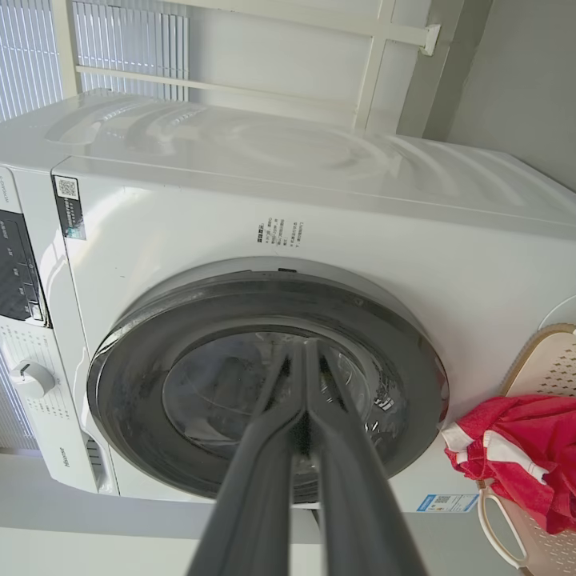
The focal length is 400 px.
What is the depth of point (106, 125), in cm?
52.3
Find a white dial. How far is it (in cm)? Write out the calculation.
Location: (32, 378)
Edge pixels: (16, 365), (45, 393)
Span in the image = √((45 − 16)² + (393 − 365)²) = 40 px
Actual span ≈ 5.4 cm
Depth = focal length × actual span ÷ span in the image = 400 × 5.4 ÷ 40 = 54.0 cm
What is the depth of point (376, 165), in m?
0.551
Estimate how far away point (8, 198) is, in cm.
39.6
